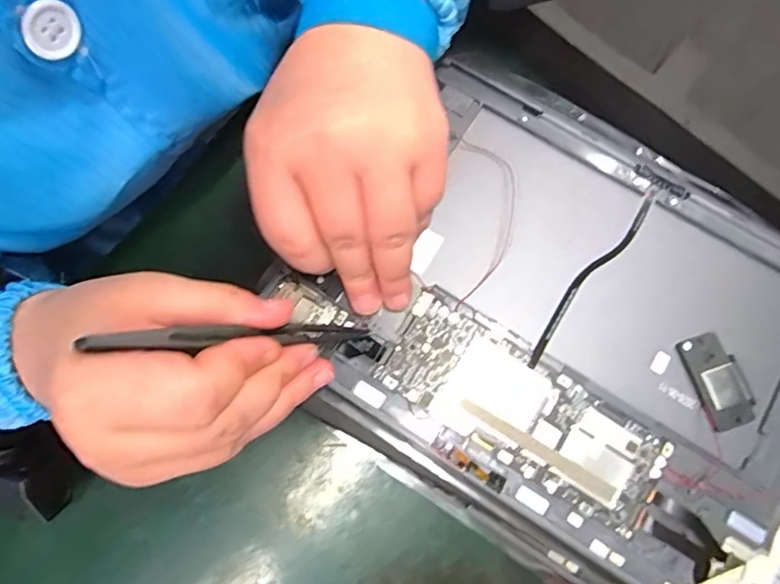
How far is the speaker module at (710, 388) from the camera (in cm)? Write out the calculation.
Endpoints: (697, 335), (739, 426)
Real size ≈ 4.3 cm
Size in the image = √((739 − 697)² + (426 − 335)²) = 100 px
Focal length ≈ 560 px
Distance = focal length × real size / size in the image = 560 × 4.3 / 100 = 24.1 cm
